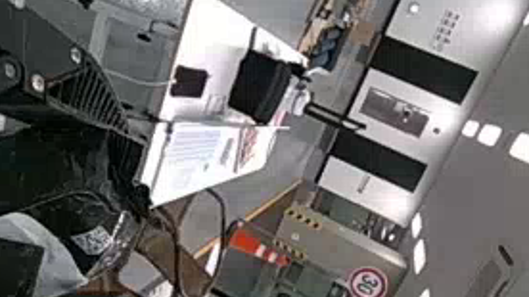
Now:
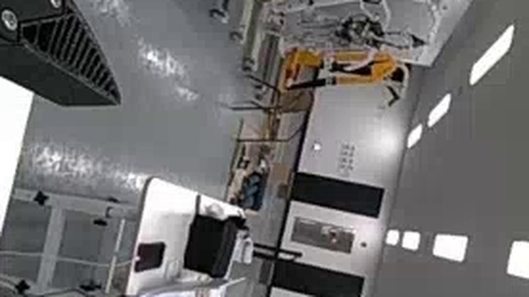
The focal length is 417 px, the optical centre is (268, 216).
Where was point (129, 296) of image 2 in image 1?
[162, 119]
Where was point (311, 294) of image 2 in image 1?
[368, 170]
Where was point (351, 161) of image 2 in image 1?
[449, 33]
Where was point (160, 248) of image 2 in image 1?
[201, 76]
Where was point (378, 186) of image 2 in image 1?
[472, 68]
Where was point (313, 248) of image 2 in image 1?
[381, 123]
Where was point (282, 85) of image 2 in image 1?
out of view
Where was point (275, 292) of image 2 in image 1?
[331, 161]
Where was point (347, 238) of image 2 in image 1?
[420, 120]
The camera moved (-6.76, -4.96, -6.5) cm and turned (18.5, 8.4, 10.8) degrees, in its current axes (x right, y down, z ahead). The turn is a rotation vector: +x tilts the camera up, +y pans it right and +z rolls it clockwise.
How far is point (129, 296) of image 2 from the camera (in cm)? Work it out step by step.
Match in image 1: (162, 119)
Lens distortion: small
Corrected for the turn = (162, 119) rotated by (-18.5, -8.4, -10.8) degrees = (92, 282)
Parallax in x = 92 − 129 = -37 px
Pixels from centre = 92 − 268 = -176 px
Depth = (focal length × move right − pixels from centre × move ahead) / parallax = (417 × (-6.76) − (-176) × (-6.5)) / (-37) = (-2818.92 − 1144) / (-37) = -3962.92 / (-37) = 107.1 cm
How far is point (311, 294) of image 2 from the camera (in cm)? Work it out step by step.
Match in image 1: (368, 170)
Lens distortion: small
Corrected for the turn = (368, 170) rotated by (-18.5, -8.4, -10.8) degrees = (308, 293)
Parallax in x = 308 − 311 = -3 px, too small to triangulate
Estimated depth ≈ 1006.2 cm
